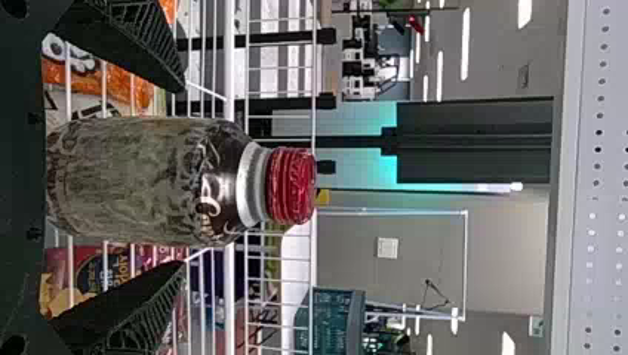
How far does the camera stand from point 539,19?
127.12 inches

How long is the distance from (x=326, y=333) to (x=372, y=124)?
126.7 centimetres

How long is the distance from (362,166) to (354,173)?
2.60 inches

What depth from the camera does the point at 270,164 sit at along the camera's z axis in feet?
0.46

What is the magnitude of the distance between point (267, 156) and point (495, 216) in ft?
6.72

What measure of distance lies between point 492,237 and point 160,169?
2.10 meters

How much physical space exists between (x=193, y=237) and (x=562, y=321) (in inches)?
14.32

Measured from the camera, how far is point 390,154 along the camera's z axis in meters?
1.24

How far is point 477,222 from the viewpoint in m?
1.89

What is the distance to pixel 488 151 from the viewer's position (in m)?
1.21

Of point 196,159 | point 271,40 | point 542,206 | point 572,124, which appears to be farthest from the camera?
point 542,206

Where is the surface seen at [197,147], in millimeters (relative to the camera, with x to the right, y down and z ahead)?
(-48, -12, 131)

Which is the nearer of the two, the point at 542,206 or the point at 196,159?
the point at 196,159

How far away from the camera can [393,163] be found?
6.516 ft

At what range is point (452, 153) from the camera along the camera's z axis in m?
1.23

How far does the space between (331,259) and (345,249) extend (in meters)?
0.12

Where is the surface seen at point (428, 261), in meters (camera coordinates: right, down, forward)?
(0.691, 0.513, 1.930)

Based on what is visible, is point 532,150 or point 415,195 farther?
point 415,195

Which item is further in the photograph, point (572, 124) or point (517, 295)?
point (517, 295)

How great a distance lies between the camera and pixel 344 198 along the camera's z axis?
2.03m

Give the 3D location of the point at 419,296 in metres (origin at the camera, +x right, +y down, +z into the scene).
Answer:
(0.644, 0.736, 1.948)

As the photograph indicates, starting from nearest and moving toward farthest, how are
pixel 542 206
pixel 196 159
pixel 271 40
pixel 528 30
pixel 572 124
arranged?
pixel 196 159
pixel 572 124
pixel 271 40
pixel 542 206
pixel 528 30

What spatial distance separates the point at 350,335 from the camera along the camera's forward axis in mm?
1158
